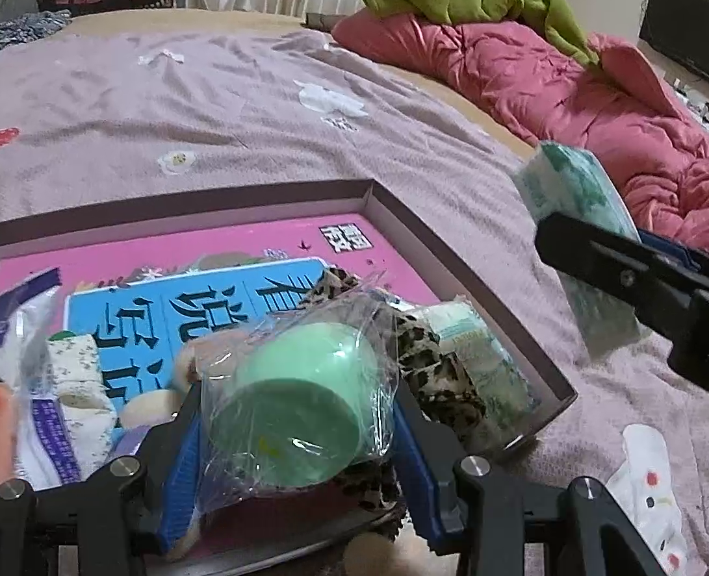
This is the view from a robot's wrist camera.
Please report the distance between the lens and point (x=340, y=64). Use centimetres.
64.0
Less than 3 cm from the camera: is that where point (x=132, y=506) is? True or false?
False.
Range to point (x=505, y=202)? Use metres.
0.405
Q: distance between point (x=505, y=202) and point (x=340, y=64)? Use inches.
16.9
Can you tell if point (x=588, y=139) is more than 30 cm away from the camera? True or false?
True.
